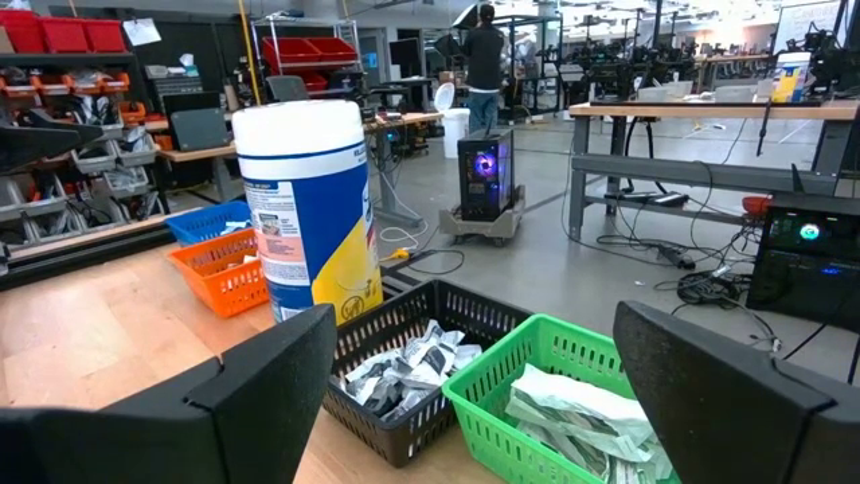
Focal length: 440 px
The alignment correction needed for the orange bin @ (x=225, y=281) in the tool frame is 22.1 cm to the left and 13.5 cm down.
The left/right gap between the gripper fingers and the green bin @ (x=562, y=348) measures 8.4 cm to the right.
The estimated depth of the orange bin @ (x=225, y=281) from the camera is 43.9 cm.
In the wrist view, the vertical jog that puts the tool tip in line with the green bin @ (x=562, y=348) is 12.8 cm down.
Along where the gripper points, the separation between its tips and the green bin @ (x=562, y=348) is 17.4 cm.
